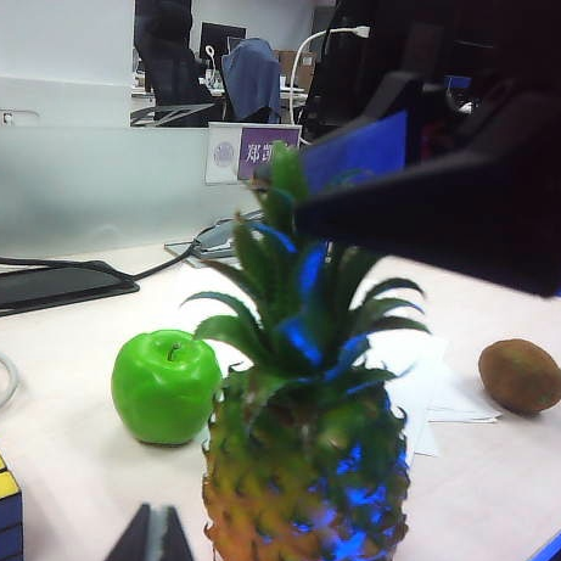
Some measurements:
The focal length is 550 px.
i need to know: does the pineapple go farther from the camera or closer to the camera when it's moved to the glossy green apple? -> Farther.
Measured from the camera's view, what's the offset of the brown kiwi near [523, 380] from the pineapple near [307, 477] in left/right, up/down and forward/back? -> Right by 21.6 cm, up by 0.6 cm, forward by 22.5 cm.
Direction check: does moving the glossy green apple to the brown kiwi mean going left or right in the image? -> Right.
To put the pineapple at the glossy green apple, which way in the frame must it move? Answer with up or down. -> Up.
